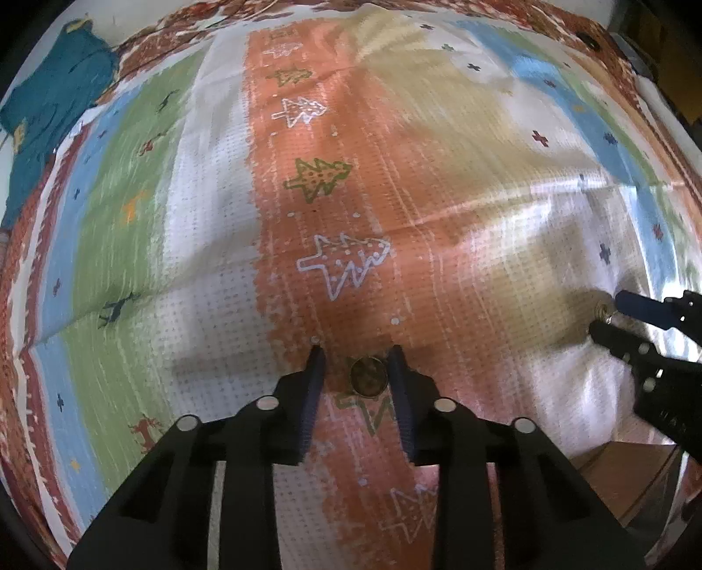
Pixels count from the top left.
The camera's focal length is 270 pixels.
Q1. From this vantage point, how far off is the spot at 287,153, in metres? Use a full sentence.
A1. The z-distance from the camera to the spot at 287,153 is 0.157 m.

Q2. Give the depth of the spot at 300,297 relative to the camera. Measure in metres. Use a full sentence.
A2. In camera coordinates, the spot at 300,297 has a depth of 0.121 m.

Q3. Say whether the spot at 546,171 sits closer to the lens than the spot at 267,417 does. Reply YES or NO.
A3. NO

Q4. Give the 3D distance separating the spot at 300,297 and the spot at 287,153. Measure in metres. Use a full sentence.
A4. The direct distance between the spot at 300,297 and the spot at 287,153 works out to 0.101 m.

